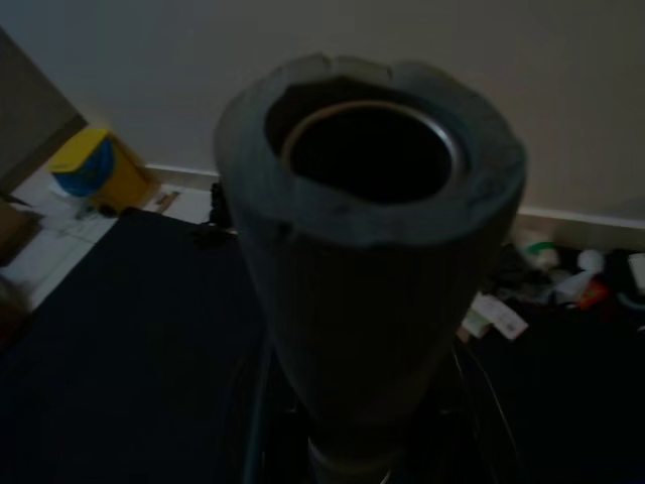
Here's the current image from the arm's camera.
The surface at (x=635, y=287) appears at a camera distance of 656 millimeters.
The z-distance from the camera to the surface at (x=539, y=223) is 739 millimeters.
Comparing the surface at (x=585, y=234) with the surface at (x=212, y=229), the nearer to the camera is the surface at (x=585, y=234).
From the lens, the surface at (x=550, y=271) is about 715 millimeters away.
